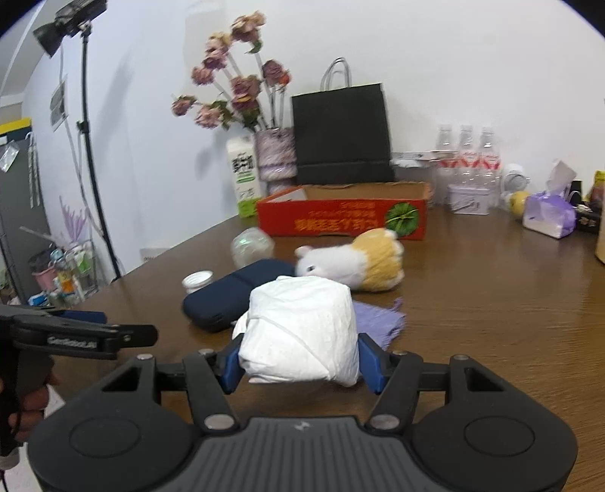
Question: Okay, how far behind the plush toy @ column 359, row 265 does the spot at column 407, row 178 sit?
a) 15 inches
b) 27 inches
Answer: a

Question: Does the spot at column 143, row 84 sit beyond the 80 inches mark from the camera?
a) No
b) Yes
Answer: a

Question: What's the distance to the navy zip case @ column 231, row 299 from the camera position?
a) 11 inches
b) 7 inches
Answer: a

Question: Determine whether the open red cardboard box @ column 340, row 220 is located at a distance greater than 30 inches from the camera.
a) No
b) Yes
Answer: a

